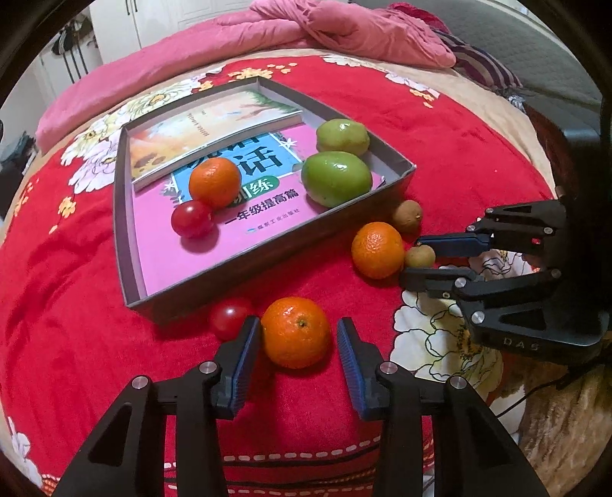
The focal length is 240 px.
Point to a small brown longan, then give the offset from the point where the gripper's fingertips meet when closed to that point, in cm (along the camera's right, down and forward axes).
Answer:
(419, 256), offset (8.2, -3.8, 1.8)

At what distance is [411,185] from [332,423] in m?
0.201

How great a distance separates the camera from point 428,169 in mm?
206

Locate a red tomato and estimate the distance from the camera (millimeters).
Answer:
(192, 219), 141 millimeters

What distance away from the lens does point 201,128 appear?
22.9cm

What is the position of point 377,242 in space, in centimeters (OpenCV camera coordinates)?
(4.8, -1.2, 14.4)

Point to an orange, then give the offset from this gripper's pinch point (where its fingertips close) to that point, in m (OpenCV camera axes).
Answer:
[296, 331], offset (-0.002, -0.001, -0.021)

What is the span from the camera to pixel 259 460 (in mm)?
97

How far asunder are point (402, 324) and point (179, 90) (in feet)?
1.636

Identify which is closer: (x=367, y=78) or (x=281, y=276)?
(x=281, y=276)

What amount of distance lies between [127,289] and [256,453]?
0.120 meters

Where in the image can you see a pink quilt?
(324,30)

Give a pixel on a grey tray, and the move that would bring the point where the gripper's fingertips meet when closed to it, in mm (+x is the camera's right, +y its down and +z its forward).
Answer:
[268,250], offset (-18, -41, 1)

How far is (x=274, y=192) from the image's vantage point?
0.183m

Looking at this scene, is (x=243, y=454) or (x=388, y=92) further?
(x=388, y=92)

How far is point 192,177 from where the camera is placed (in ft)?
0.497

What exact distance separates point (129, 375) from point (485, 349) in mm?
252

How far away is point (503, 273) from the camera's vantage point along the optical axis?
5.82 inches

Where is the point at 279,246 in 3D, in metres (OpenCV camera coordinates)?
(-0.012, -0.009, 0.135)

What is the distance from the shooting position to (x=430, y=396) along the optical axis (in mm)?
62

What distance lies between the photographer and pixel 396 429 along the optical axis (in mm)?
47

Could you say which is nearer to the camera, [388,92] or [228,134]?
[228,134]
